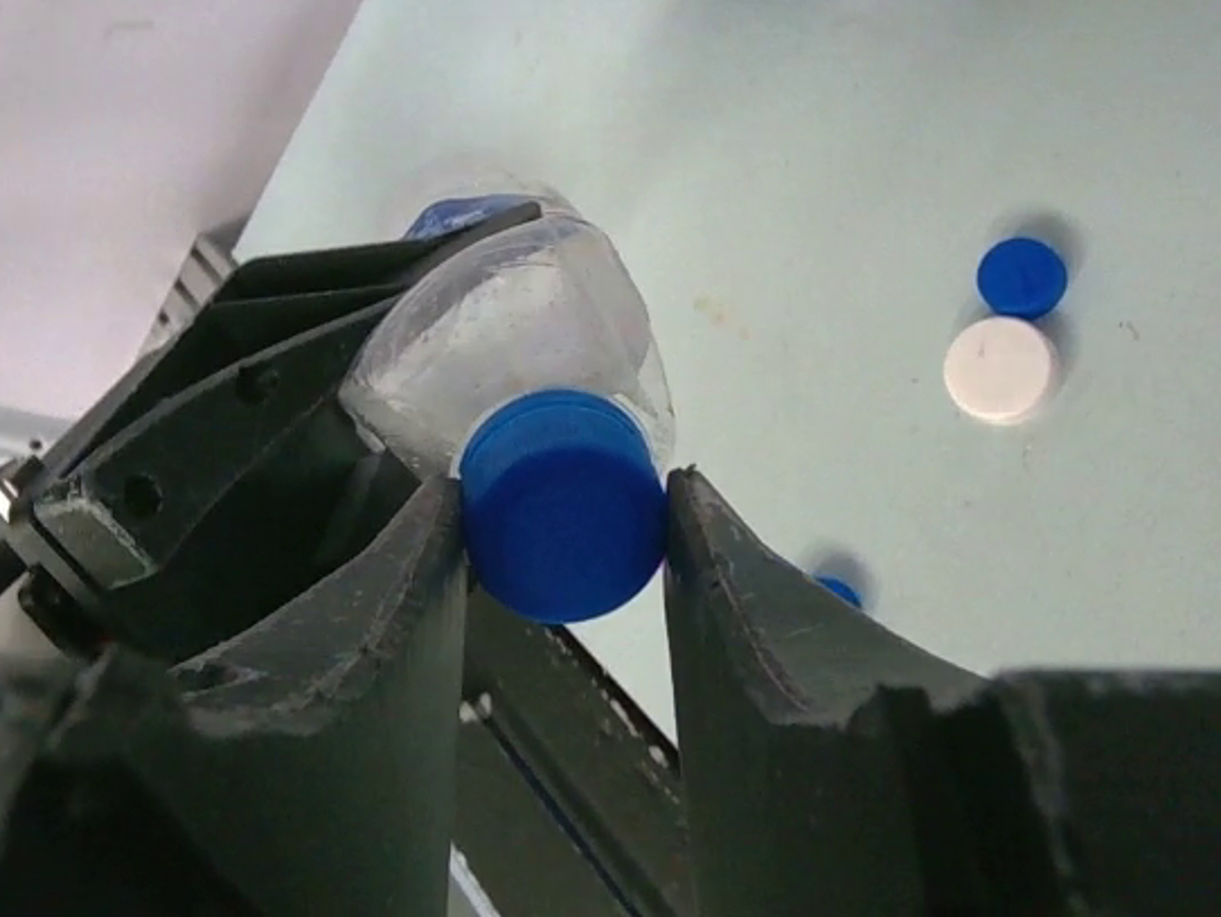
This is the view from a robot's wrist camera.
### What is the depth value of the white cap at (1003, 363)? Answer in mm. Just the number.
357

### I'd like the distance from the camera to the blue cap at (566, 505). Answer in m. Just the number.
0.133

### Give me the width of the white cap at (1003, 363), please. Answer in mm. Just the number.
39

